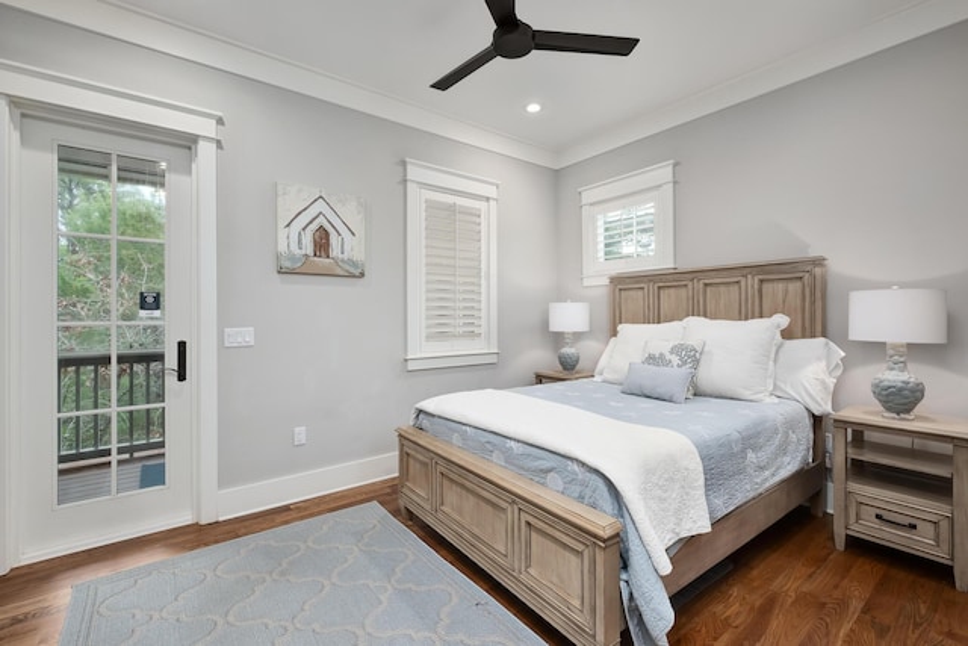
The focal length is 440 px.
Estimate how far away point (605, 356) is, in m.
3.46
